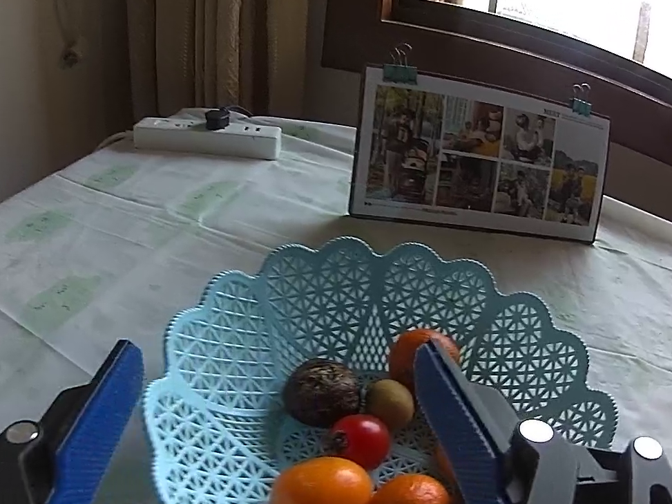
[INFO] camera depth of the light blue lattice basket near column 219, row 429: 17.7 cm.
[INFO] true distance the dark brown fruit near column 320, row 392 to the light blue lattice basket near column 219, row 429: 5.1 cm.
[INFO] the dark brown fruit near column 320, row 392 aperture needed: 3.8 cm.
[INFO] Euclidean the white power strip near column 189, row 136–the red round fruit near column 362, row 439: 41.7 cm.
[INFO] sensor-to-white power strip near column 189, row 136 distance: 49.9 cm.
